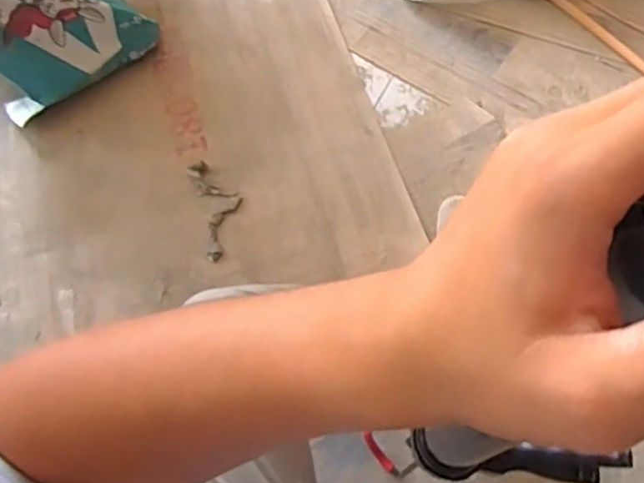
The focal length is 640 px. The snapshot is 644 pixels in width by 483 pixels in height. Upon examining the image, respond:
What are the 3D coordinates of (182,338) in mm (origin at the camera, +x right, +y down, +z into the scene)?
(-56, 38, 276)

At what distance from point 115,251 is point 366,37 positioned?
25.09 inches

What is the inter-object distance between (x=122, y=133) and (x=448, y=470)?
90.2cm

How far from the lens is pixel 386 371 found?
0.207 m

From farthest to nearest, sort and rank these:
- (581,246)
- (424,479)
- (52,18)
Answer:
(52,18)
(424,479)
(581,246)

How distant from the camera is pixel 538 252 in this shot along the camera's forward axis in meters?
0.165

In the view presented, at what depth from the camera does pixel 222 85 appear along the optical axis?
123.6 centimetres

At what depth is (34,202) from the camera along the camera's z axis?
1.146 metres

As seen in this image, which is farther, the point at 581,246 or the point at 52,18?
the point at 52,18

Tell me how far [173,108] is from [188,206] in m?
0.224

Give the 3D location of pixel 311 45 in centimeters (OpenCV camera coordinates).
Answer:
(-2.0, -40.1, 127.4)

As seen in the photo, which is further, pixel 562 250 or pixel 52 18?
pixel 52 18

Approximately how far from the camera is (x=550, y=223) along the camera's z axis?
16.3 cm

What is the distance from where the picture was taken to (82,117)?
47.39 inches

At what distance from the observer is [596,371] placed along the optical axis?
153mm

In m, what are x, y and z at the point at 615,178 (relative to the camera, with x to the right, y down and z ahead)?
(0.074, -0.016, 0.155)

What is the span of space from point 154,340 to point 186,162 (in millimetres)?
905

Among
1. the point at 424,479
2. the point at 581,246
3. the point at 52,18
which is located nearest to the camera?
the point at 581,246

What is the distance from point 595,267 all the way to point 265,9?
4.174 feet

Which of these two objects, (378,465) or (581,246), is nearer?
(581,246)

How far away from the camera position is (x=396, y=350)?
20.3 cm

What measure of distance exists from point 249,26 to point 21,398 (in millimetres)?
1114

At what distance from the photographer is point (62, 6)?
1087 mm
